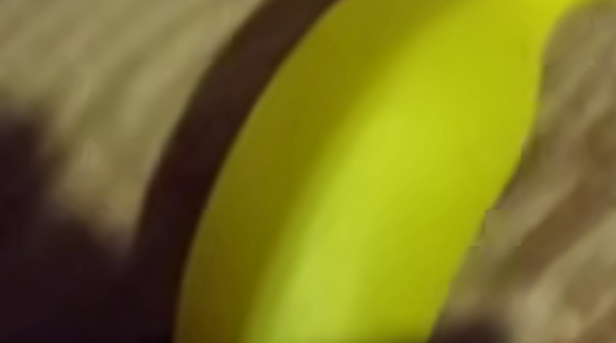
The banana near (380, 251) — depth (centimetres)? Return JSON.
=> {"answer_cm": 10.3}
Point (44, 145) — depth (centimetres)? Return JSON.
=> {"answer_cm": 12.0}
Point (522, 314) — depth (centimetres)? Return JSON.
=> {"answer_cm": 15.3}
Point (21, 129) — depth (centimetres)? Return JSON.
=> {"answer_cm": 11.9}
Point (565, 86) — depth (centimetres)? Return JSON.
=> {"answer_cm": 14.3}
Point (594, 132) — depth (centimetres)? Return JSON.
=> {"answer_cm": 14.7}
